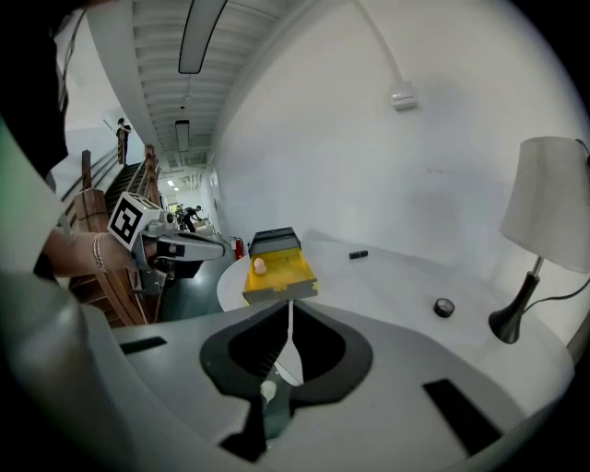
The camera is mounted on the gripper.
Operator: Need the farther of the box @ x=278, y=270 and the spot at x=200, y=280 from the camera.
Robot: The spot at x=200, y=280.
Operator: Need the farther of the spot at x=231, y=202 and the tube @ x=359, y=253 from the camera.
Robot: The spot at x=231, y=202.
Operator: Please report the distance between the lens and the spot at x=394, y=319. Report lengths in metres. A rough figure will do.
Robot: ~0.23m.
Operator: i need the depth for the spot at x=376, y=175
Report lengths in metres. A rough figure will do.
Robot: ~0.48m.
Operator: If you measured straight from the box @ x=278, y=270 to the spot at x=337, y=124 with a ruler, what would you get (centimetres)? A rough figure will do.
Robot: ~68cm.
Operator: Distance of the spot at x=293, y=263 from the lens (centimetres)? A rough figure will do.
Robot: ~53cm.
